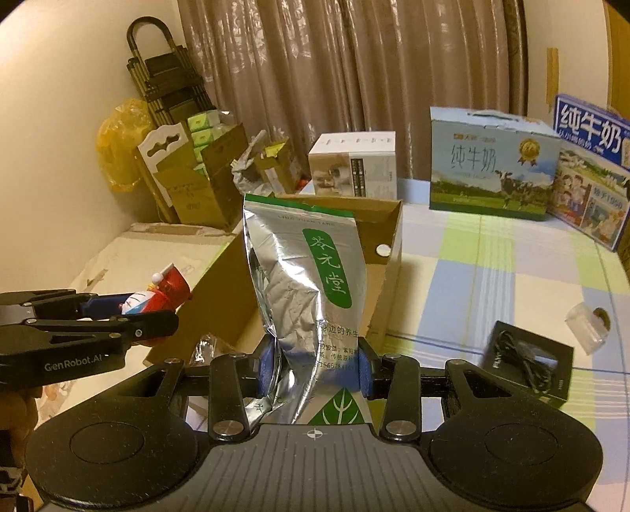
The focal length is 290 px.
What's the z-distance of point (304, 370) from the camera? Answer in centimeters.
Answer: 11.8
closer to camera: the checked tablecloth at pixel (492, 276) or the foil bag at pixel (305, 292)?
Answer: foil bag
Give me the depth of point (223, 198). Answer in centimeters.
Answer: 119.4
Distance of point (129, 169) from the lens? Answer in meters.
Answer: 1.199
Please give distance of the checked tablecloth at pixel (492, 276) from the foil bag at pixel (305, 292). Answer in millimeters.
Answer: 431
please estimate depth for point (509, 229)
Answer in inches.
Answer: 19.9
